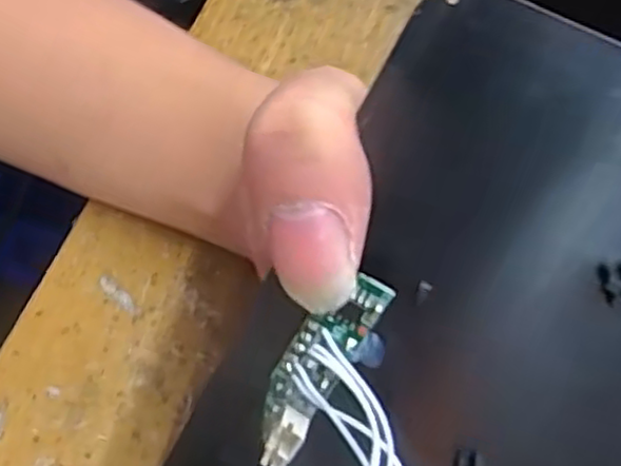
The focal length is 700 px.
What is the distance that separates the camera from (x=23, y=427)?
193 millimetres

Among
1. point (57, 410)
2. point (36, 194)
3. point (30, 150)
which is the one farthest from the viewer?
point (36, 194)

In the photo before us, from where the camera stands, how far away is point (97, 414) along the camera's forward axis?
7.83 inches

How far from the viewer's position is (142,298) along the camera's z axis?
0.22m

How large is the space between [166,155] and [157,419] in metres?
0.08

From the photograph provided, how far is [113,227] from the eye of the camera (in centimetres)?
23.8

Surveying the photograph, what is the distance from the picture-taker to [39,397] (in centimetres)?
19.8

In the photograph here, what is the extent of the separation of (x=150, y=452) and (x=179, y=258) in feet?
0.21

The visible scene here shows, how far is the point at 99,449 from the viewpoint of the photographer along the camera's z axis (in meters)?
0.19

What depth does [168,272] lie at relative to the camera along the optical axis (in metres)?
0.23

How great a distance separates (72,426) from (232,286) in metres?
0.07

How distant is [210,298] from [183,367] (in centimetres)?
2.5

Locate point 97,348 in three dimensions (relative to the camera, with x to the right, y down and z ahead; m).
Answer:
(-0.066, 0.036, 0.211)

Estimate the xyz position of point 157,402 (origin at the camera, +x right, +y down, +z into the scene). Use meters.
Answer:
(-0.045, 0.048, 0.202)

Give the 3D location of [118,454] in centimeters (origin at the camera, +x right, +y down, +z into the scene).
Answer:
(-5.3, 6.1, 19.2)

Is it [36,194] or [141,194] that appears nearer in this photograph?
[141,194]

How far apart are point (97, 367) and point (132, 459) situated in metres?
0.03

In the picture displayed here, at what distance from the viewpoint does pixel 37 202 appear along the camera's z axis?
29.40 inches

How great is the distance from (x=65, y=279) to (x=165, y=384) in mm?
51

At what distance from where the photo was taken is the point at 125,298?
0.728ft

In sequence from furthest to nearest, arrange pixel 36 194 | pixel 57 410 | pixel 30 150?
1. pixel 36 194
2. pixel 30 150
3. pixel 57 410

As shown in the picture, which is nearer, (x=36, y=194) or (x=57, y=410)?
(x=57, y=410)

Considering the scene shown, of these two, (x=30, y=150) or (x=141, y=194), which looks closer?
(x=141, y=194)
